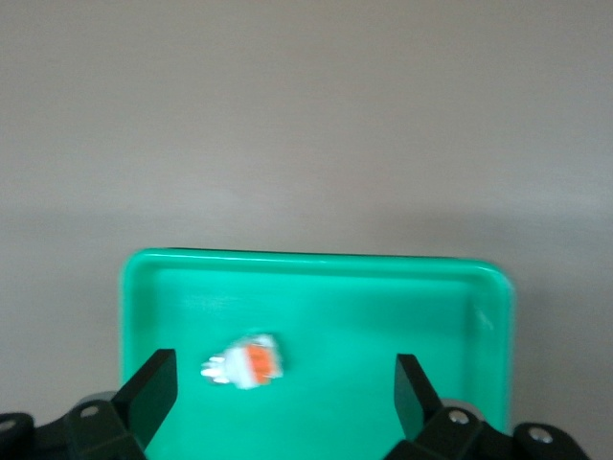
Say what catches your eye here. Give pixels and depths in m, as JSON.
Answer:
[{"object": "green tray", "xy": [365, 308], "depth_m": 0.334}]

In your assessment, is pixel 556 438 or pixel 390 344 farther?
pixel 390 344

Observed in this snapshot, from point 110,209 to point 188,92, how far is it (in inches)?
5.31

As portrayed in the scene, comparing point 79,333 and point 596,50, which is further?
point 79,333

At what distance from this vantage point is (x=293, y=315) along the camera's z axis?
1.122ft

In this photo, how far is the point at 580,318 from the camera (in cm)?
31.5

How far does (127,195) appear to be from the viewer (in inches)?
13.98

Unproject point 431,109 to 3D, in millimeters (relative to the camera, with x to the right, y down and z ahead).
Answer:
(106, -108, 321)

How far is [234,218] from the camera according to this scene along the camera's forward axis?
0.34 metres

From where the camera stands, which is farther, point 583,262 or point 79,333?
point 79,333

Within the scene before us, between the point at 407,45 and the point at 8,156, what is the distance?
39.8cm

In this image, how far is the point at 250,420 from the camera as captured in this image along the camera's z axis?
1.154 ft

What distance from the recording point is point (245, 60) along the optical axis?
337 mm

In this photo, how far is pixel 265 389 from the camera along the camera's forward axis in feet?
1.14

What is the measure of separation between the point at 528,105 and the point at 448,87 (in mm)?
68

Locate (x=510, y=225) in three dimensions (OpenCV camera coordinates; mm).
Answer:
(173, -7, 318)

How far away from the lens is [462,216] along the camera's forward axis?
32.2 centimetres

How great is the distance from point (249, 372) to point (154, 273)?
129 millimetres
